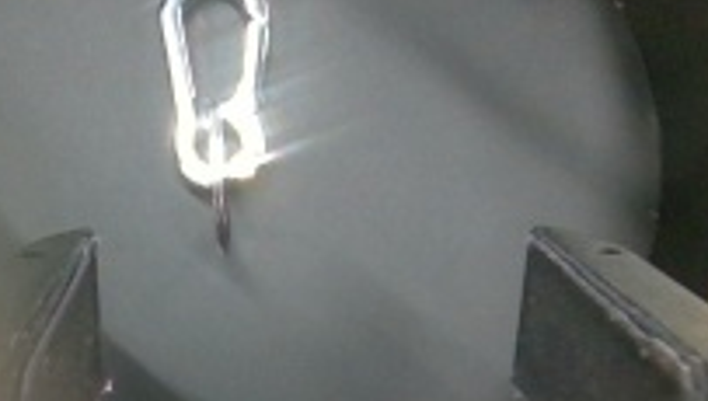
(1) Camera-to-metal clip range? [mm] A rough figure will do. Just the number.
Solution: 161
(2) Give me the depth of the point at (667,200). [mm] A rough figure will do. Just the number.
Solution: 162
